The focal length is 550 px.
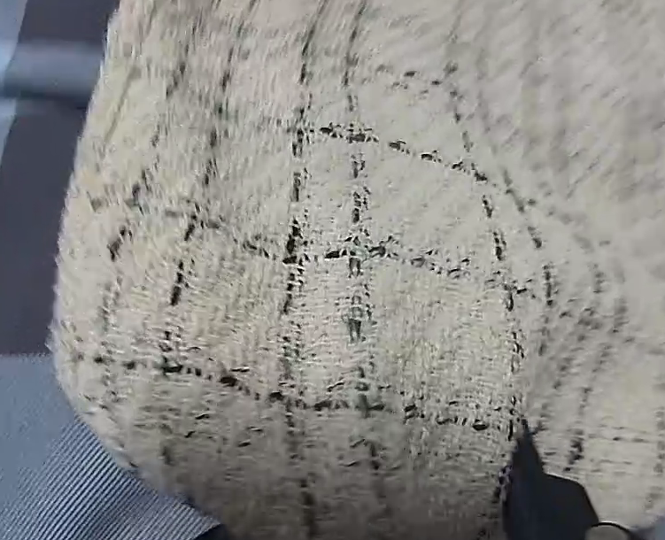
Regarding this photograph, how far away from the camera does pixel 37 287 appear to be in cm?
14.7

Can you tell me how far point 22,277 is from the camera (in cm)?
14.6

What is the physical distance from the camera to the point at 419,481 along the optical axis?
10.2 cm

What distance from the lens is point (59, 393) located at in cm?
14.1

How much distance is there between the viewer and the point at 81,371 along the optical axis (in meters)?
0.10

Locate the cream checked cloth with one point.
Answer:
(460, 171)

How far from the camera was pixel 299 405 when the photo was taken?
0.325ft

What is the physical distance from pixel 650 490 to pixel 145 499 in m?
0.15

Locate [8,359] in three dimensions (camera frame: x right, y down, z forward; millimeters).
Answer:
(-97, 25, 140)

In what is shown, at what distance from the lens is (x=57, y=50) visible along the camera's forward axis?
0.529ft

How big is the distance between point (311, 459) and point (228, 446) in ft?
0.05

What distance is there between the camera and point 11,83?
0.523 ft

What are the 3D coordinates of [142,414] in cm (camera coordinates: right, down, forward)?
(-3.6, 2.6, 9.3)

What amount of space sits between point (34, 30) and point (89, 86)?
0.03 meters
